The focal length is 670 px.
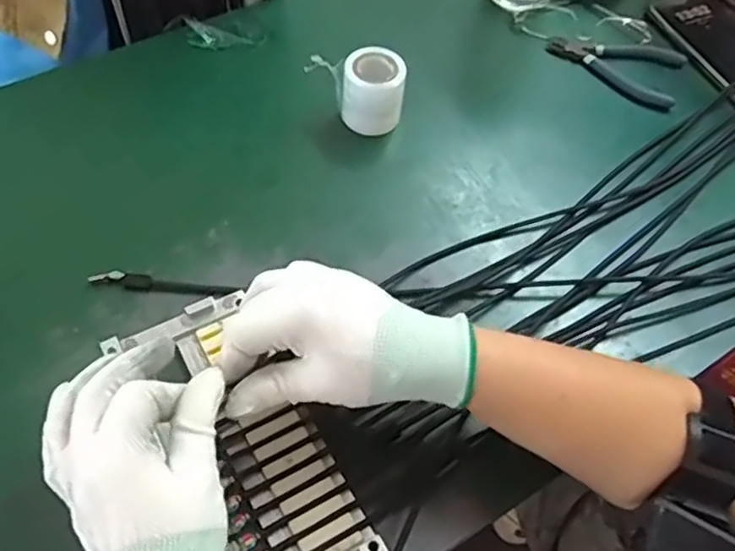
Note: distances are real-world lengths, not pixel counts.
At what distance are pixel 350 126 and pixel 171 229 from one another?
0.809ft

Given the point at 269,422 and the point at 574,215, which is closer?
the point at 269,422

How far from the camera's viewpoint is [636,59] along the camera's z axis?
626 mm

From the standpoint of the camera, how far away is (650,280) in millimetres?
495

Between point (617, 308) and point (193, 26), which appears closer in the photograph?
point (617, 308)

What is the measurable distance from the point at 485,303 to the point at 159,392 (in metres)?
0.242

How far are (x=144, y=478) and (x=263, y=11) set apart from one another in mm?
457

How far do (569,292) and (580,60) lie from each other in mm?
258

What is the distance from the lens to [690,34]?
25.30 inches

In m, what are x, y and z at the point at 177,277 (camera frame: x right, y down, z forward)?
(-0.138, 0.002, 0.485)

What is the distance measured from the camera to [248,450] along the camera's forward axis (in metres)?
0.406

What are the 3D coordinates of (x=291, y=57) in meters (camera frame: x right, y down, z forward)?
(-0.072, -0.207, 0.634)

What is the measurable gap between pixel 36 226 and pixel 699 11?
2.268 ft

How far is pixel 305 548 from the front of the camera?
1.252ft

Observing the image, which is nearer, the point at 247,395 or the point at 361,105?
the point at 247,395

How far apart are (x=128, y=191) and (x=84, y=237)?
0.211 feet

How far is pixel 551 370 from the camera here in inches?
14.71

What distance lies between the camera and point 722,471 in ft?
1.149

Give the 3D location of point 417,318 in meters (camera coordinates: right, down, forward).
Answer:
(0.028, 0.024, 0.375)

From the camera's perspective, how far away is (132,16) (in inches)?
28.76

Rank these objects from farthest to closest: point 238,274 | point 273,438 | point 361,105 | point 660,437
point 361,105, point 238,274, point 273,438, point 660,437

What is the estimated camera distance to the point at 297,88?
0.646 m

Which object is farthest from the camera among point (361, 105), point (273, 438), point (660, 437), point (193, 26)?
point (193, 26)
